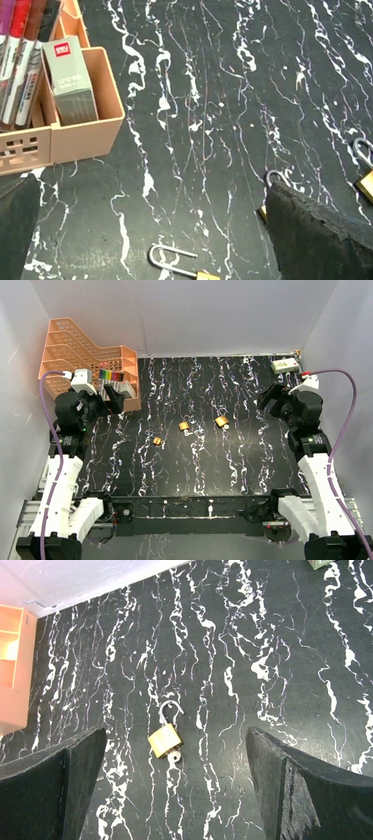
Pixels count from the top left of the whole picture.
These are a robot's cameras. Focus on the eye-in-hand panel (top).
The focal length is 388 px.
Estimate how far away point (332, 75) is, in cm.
59.5
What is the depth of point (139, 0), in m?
0.557
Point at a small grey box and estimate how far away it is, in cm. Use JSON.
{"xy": [70, 83], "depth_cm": 32.0}
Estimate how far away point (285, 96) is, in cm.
55.1
